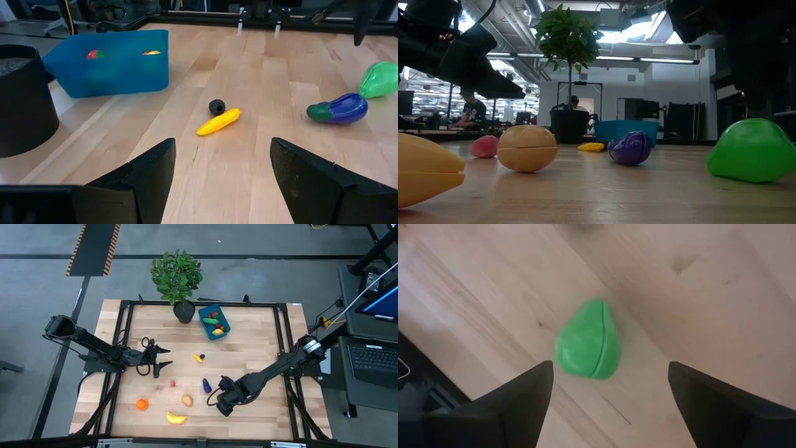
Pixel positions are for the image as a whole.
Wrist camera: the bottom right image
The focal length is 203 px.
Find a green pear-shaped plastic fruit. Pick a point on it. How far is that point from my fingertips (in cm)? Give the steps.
Where the fingertips would meet: pixel (615, 369), depth ≈ 10.9 cm
Green pear-shaped plastic fruit: pixel (588, 347), depth ≈ 13.7 cm
Forward = object depth - fingertip depth = 13.7 - 10.9 = 2.8 cm
Right of the fingertips ≈ -1.6 cm
Down from the fingertips ≈ -1.0 cm
Total distance = sqrt(forward^2 + right^2 + down^2) = sqrt(2.8^2 + (-1.6)^2 + (-1.0)^2) = 3.4 cm
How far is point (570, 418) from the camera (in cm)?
20.4
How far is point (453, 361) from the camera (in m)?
0.219
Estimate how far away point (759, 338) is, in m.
0.155
